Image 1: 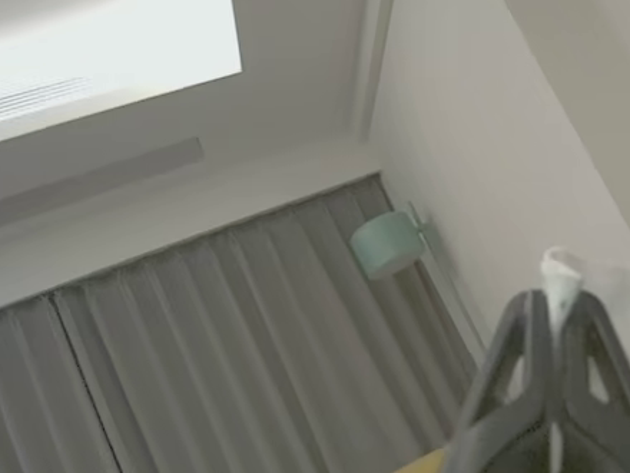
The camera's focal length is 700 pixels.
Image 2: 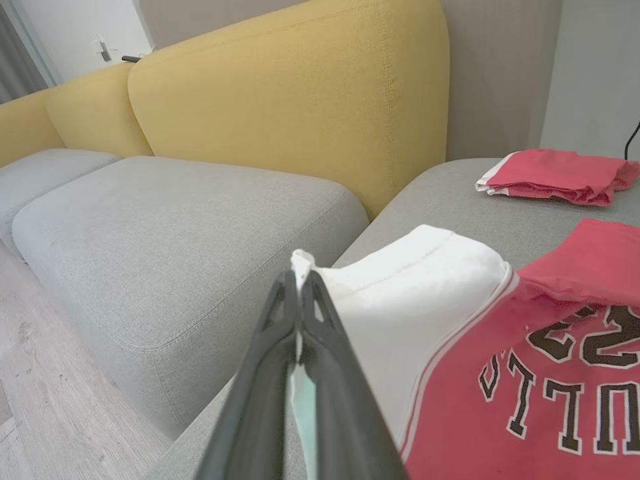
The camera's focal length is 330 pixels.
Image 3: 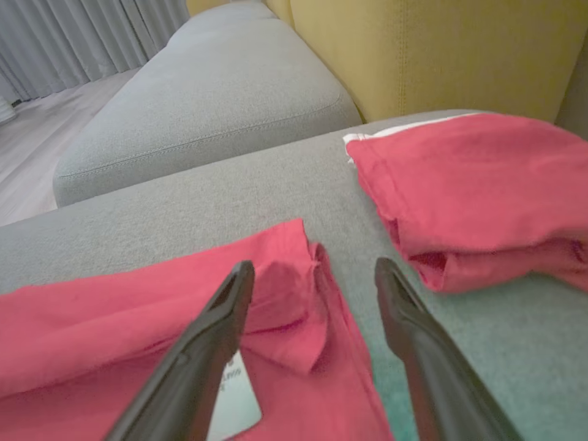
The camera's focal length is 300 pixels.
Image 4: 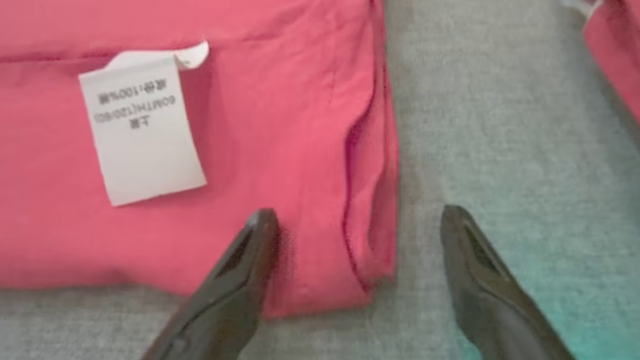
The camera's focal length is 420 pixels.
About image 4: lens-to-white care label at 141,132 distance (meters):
0.1
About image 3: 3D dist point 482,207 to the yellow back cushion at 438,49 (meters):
0.3
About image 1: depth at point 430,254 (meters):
3.3
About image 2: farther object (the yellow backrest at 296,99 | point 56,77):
point 56,77
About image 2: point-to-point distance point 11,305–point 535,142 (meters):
1.9
